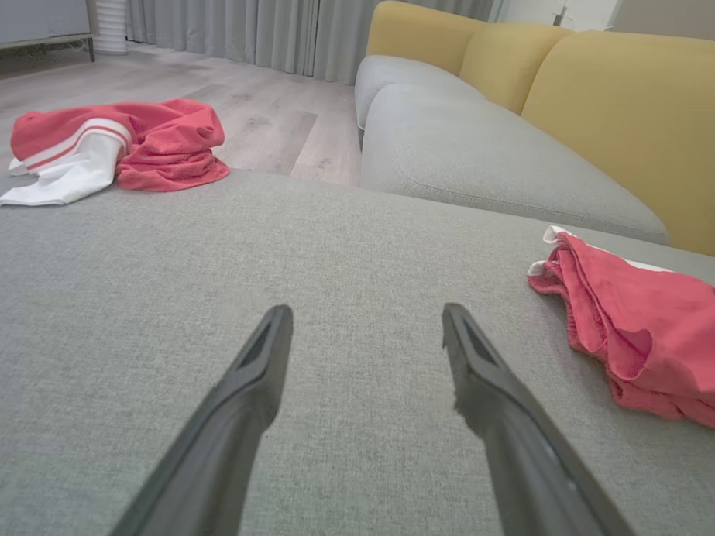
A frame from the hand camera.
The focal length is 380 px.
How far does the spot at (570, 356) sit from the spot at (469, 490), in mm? 127 mm.
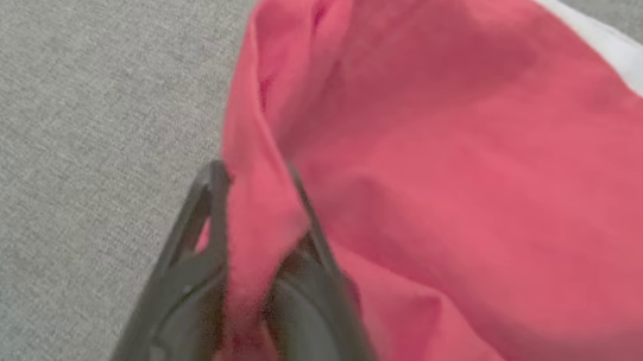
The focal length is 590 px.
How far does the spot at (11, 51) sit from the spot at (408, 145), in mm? 152 mm.
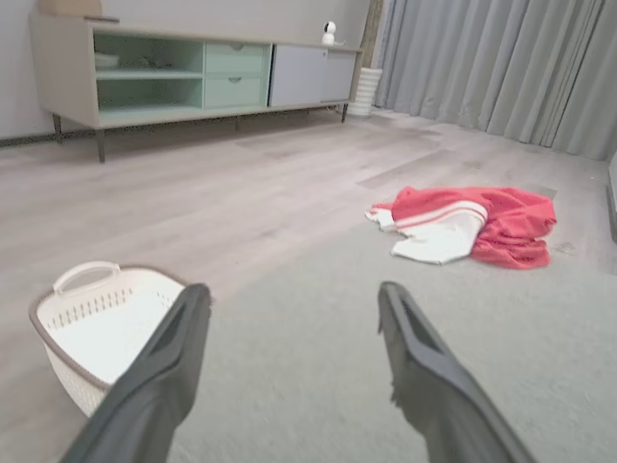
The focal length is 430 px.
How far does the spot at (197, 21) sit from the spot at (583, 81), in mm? 2835 mm.
